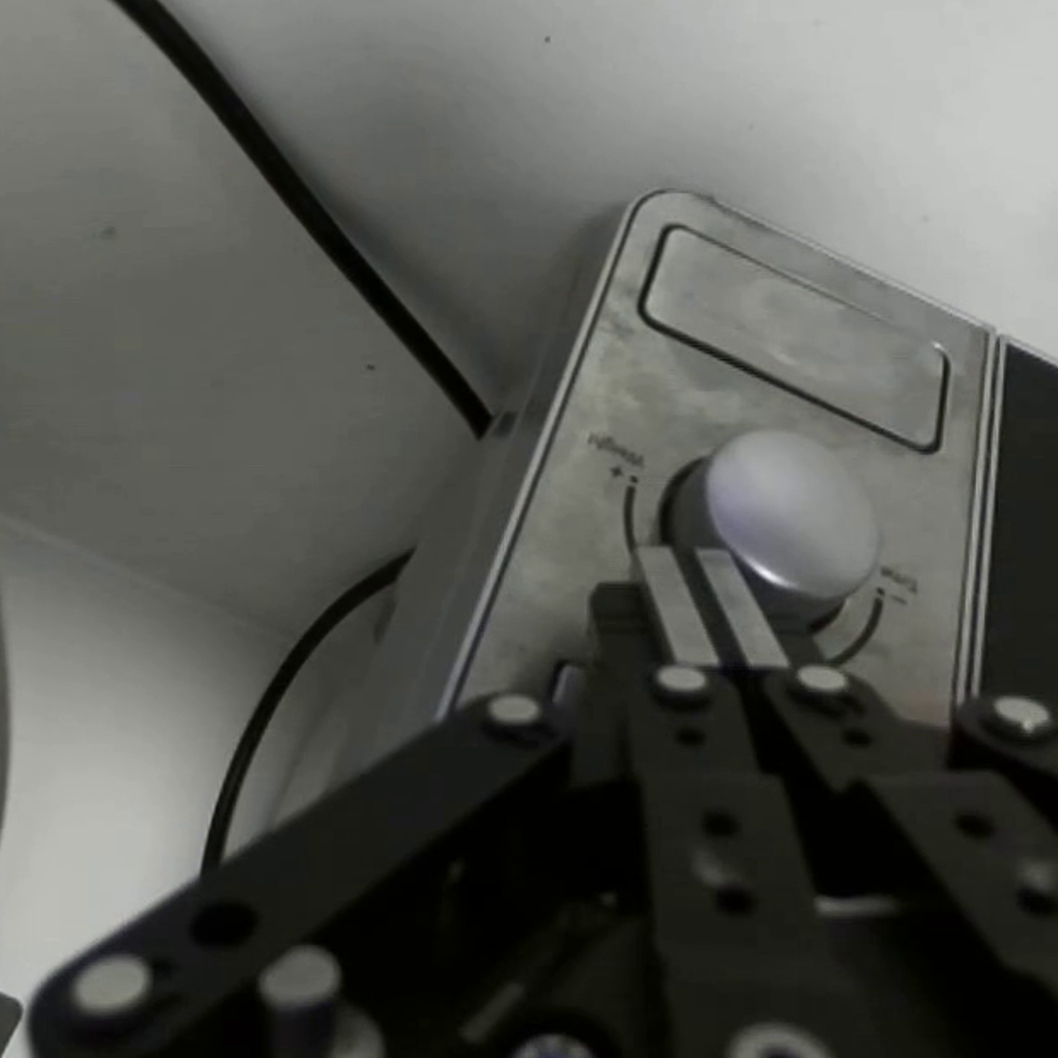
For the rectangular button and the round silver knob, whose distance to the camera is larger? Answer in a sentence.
I'd go with the rectangular button.
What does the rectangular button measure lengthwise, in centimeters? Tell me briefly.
close to 6.0 cm
